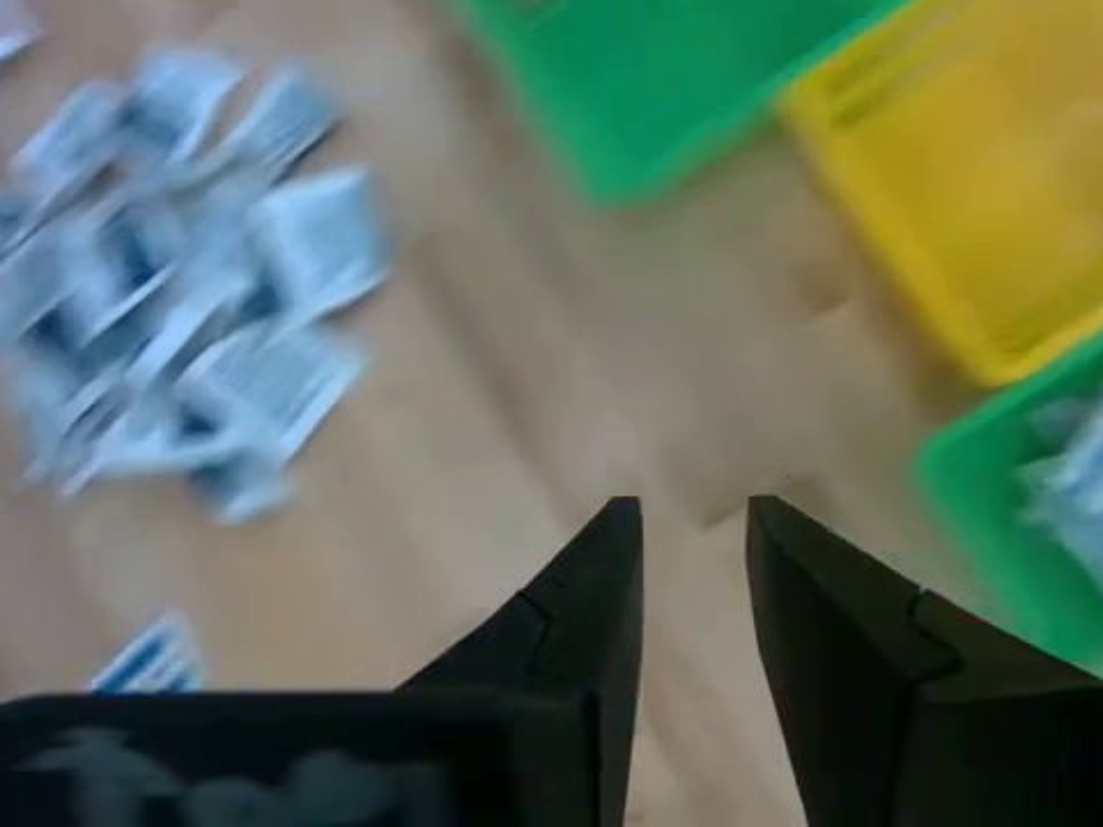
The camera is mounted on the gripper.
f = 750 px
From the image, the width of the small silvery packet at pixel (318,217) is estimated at 4.5 centimeters.
